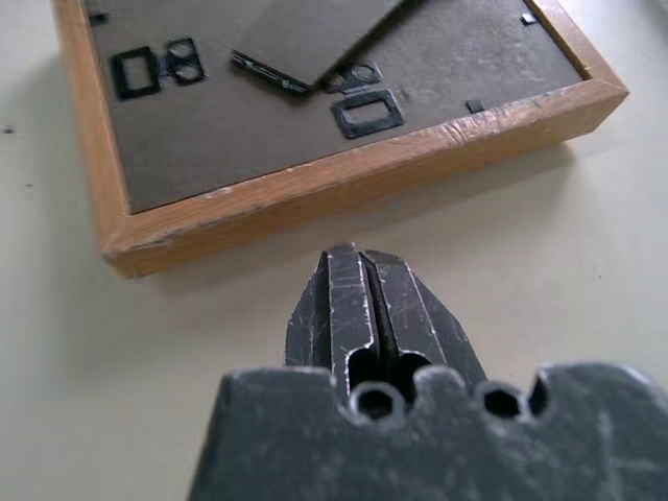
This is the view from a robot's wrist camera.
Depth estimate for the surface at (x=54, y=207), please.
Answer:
about 14.3 centimeters
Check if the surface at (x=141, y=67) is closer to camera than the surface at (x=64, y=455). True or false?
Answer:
false
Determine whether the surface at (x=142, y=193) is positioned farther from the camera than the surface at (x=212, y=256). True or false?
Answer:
false
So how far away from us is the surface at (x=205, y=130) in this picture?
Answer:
about 12.6 centimeters
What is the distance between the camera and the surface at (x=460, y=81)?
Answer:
about 13.7 centimeters
